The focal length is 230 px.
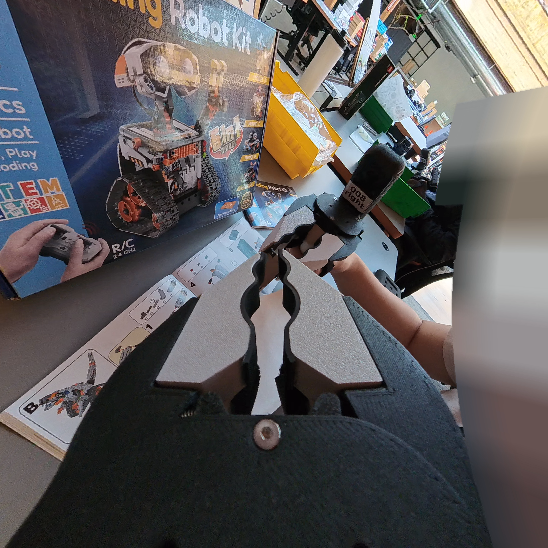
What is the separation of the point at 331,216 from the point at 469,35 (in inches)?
287.93

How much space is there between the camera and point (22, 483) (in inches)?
6.53

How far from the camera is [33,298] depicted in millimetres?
211

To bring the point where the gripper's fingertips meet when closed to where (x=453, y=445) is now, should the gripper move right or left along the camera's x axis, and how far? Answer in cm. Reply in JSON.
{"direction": "right", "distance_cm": 4.1}

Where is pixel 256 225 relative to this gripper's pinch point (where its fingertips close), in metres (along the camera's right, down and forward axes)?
(-0.032, -0.076, 0.277)

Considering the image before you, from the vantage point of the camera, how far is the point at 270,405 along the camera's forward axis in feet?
0.876

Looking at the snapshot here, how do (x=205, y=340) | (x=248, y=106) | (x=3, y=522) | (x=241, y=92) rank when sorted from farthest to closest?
1. (x=248, y=106)
2. (x=241, y=92)
3. (x=3, y=522)
4. (x=205, y=340)

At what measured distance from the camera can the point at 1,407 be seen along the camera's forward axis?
175 millimetres

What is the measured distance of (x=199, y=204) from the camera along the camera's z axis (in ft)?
0.977

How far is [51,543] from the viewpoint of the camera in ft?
0.123

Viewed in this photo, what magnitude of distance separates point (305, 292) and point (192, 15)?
0.831 ft

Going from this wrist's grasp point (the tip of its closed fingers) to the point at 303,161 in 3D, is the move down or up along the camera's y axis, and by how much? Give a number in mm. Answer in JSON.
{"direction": "up", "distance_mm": 258}

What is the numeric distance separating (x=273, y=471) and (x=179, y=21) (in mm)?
289

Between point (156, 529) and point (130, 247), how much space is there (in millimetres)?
257

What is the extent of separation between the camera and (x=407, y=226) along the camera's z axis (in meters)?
1.081

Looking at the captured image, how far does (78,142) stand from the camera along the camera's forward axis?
0.553 ft

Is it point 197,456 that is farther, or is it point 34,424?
point 34,424

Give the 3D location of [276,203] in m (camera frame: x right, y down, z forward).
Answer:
(0.005, -0.156, 0.508)

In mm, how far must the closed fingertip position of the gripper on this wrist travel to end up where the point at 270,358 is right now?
190

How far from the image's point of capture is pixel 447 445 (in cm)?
5.1

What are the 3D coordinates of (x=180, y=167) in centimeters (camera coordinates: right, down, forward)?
(-10.1, -11.5, 24.8)

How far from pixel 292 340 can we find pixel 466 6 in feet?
24.398

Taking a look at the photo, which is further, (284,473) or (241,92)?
(241,92)

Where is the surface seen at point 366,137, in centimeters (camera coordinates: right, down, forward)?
(45.7, -67.2, 113.5)

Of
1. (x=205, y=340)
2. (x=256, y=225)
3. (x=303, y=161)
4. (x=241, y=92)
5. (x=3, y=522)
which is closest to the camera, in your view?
(x=205, y=340)

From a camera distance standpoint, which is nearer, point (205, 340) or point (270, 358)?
point (205, 340)

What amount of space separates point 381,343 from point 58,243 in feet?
0.804
